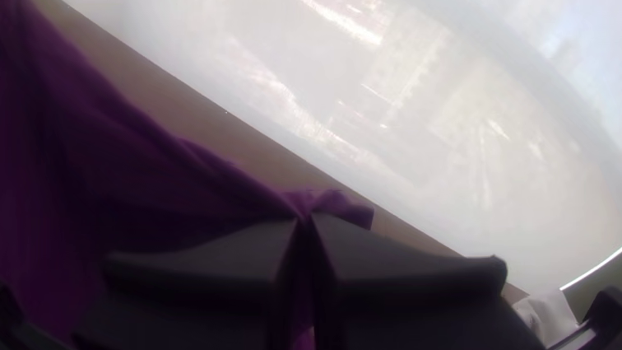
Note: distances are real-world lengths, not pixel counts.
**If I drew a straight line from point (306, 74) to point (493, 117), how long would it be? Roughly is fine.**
0.31 m

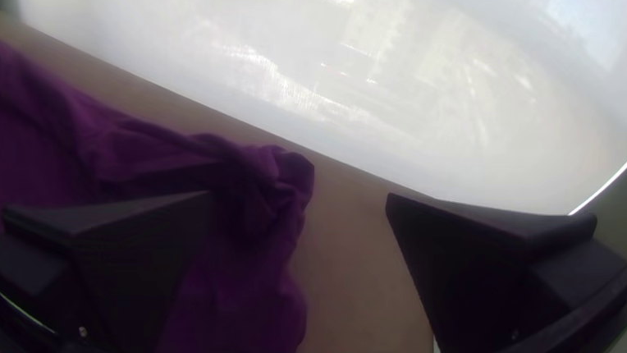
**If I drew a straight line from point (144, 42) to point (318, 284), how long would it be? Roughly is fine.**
0.62 m

